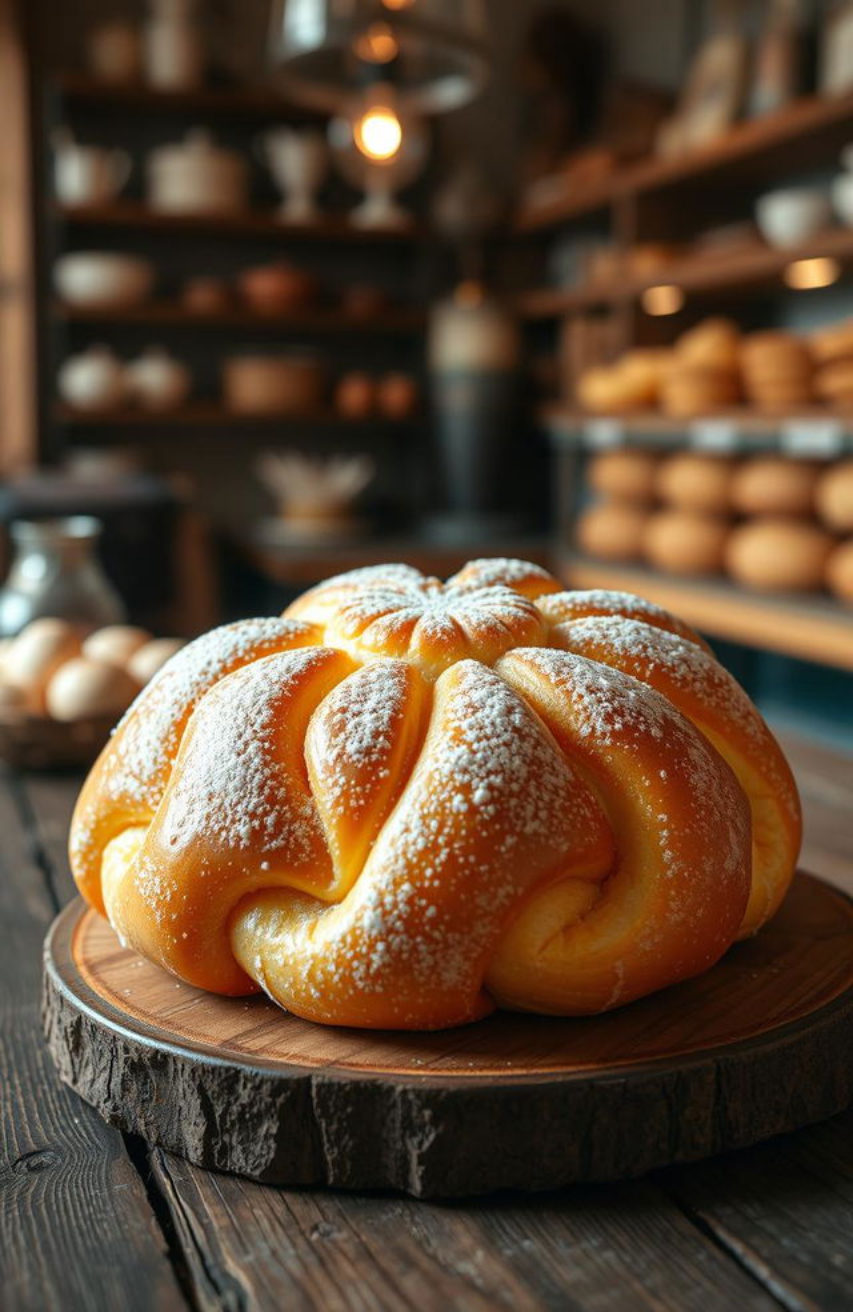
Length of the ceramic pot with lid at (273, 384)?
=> 21.2 cm
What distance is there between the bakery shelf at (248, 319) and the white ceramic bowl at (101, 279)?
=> 32.9 cm
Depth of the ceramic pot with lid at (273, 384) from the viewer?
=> 413.7 cm
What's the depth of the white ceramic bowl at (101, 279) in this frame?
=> 401.4 cm
